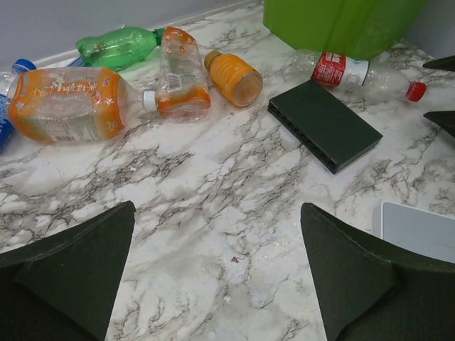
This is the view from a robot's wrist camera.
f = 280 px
Moving a pointer leftward across the image, is the bottle at pixel 239,82 reached after the blue cap at pixel 23,65?
no
Suppose I mirror this picture across its vertical axis. Would the blue cap at pixel 23,65 then appear on the left or right?
right
